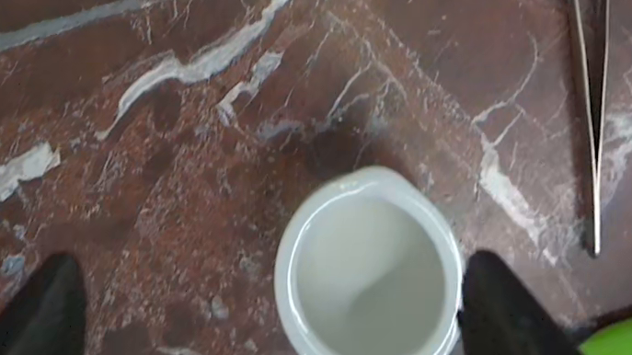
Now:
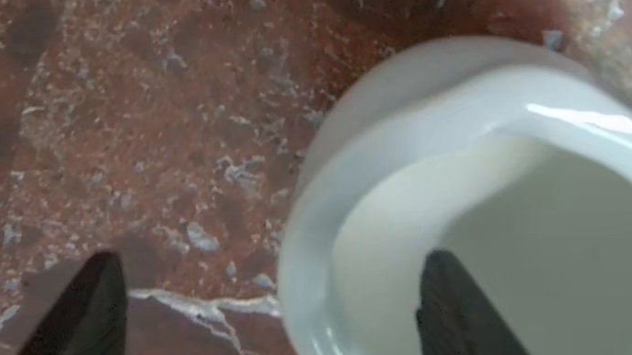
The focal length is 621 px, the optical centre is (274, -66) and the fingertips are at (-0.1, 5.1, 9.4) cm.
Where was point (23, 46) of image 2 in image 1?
[152, 171]
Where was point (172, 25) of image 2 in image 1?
[228, 167]
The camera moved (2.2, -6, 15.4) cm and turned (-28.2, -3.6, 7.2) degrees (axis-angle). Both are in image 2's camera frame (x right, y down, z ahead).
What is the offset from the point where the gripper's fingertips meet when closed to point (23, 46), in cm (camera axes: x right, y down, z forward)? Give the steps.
Match in image 1: (152, 171)
Lens distortion: small
Corrected for the turn = (152, 171) rotated by (28.2, 3.6, -7.2) degrees = (209, -136)
Parallax in x = 209 - 23 = 186 px
Pixels from centre = 209 - 274 = -65 px
Depth = (focal length * move right - pixels from centre * move ahead) / parallax = (621 * 2.2 - (-65) * 15.4) / 186 = (1366.2 - (-1001)) / 186 = 2367.2 / 186 = 12.7 cm
Right of the camera: about -5.1 cm
Down from the camera: about 2.1 cm
Offset = (right, down, depth) - fingertips = (-5.1, 2.1, 12.7) - (-0.1, 5.1, 9.4) = (-5.0, -3.0, 3.3) cm
Between the fingers? no
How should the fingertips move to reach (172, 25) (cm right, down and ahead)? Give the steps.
Match in image 1: (228, 167)
Lens distortion: small, but non-square pixels can throw off triangulation
Estimated depth: about 12.7 cm
Right of the camera: about -2.1 cm
Down from the camera: about 1.7 cm
Offset = (right, down, depth) - fingertips = (-2.1, 1.7, 12.7) - (-0.1, 5.1, 9.4) = (-2.0, -3.4, 3.3) cm
Between the fingers? no
